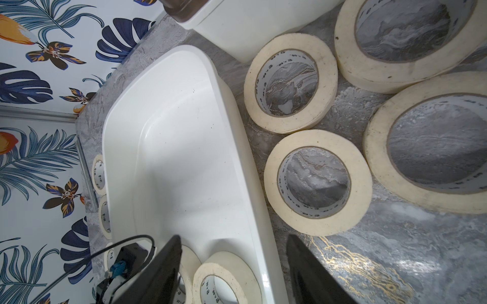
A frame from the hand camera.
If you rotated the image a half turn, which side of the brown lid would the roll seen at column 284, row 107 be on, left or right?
left
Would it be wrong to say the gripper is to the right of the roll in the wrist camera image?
yes
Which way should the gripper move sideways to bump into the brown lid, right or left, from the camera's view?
left
